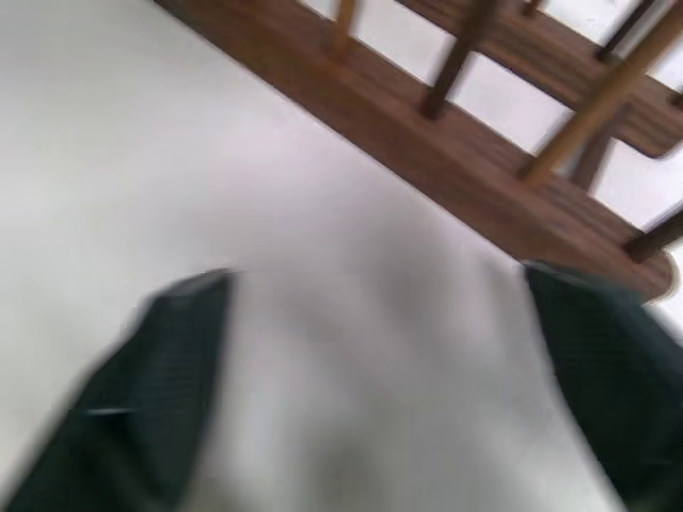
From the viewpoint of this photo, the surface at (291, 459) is 0.09 m away.
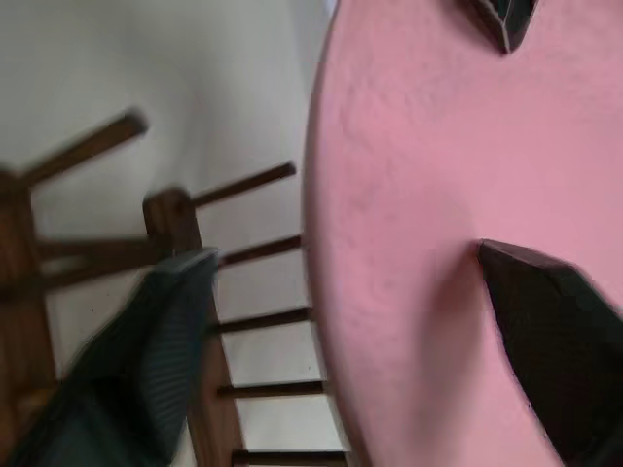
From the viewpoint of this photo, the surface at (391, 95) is 0.10 m away.
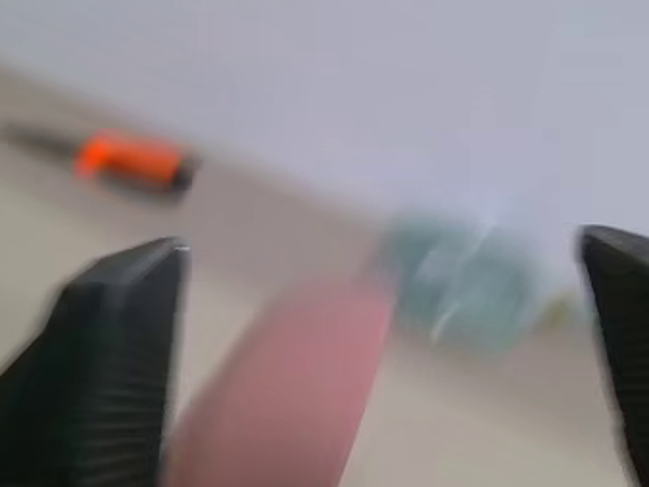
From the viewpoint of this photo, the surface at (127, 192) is 0.55 m away.
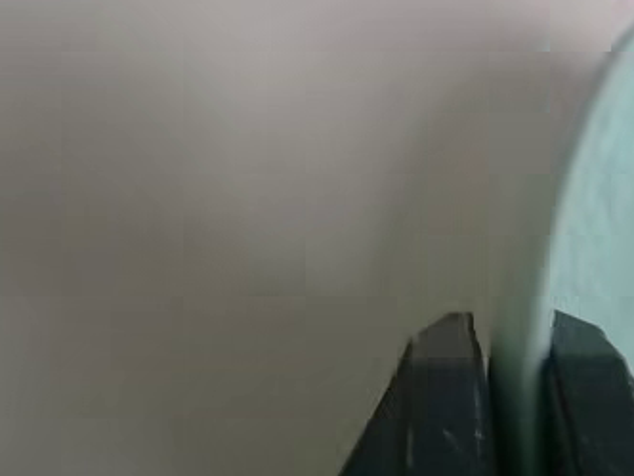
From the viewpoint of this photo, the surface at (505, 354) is 0.08 m away.
